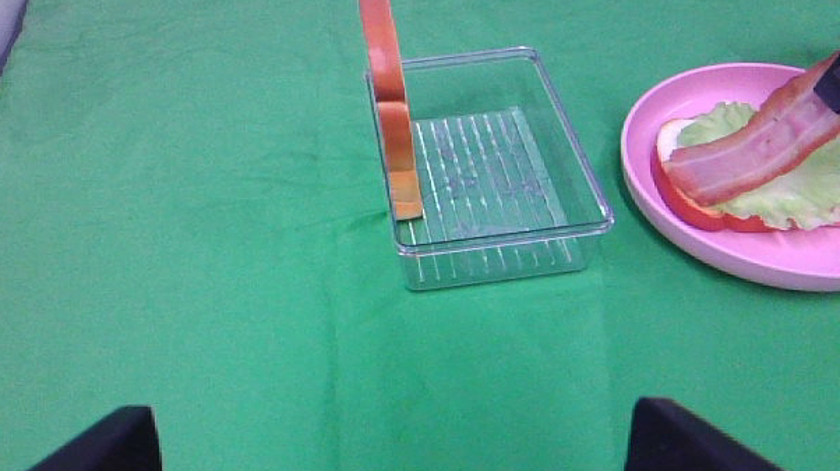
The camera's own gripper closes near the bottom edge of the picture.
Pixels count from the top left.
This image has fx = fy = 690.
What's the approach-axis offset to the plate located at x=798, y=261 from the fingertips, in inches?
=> Around 12.1 inches
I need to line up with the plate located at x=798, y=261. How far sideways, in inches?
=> 10.3 inches right
